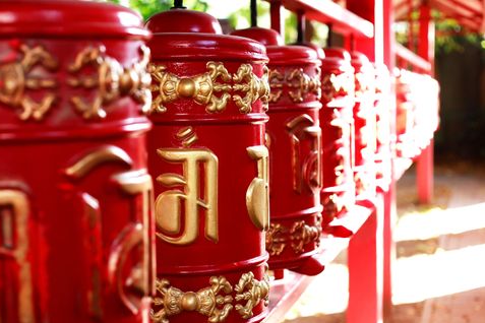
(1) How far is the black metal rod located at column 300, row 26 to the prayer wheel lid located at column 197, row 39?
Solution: That's roughly 1.28 m.
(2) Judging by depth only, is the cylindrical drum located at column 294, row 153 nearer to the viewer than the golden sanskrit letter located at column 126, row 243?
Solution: No.
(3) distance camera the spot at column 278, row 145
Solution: About 2.24 m.
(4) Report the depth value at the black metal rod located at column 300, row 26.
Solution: About 3.01 m.
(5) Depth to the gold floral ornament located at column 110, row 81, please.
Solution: Somewhere near 1.40 m.
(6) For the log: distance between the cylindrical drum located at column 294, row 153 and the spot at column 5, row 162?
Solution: Straight line: 0.98 m.
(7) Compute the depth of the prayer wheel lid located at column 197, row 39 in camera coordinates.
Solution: It's 1.77 m away.
